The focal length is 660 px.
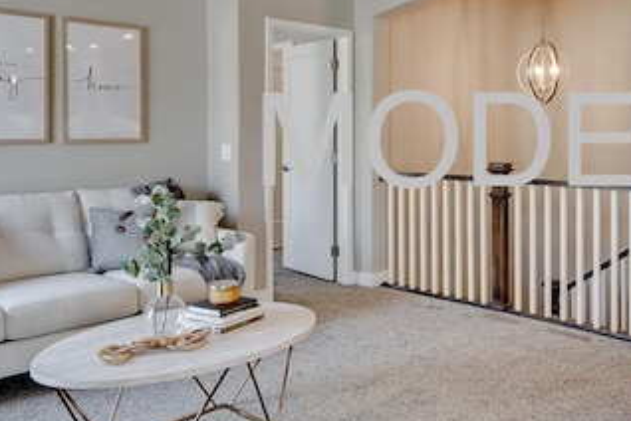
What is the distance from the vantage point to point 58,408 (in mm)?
3289

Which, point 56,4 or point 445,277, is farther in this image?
point 445,277

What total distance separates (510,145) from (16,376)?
5155 millimetres

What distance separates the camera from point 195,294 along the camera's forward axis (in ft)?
12.8

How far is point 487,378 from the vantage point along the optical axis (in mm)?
3445

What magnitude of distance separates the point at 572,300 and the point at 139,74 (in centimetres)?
373

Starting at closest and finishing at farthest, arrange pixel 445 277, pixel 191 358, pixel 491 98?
1. pixel 191 358
2. pixel 445 277
3. pixel 491 98

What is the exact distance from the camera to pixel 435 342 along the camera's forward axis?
4024 millimetres

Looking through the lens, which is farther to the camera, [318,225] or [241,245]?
[318,225]

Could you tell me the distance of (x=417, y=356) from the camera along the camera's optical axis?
3.80m

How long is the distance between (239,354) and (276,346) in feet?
0.52

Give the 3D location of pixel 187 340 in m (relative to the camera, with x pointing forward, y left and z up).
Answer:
(2.61, 0.47, -0.48)

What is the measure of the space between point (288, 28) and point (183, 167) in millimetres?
1314

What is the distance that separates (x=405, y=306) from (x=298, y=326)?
2.18 m

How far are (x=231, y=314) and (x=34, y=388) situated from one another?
1.37 metres

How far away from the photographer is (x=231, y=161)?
4.85m

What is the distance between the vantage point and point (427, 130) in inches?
241

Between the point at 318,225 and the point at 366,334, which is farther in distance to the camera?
the point at 318,225

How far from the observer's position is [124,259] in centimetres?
397

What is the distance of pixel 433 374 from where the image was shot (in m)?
3.52

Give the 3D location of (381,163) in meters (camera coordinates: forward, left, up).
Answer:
(5.36, -0.55, 0.39)

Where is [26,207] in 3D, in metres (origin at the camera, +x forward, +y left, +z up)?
(4.01, 1.66, 0.03)

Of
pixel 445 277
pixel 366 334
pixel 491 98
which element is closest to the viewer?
pixel 366 334
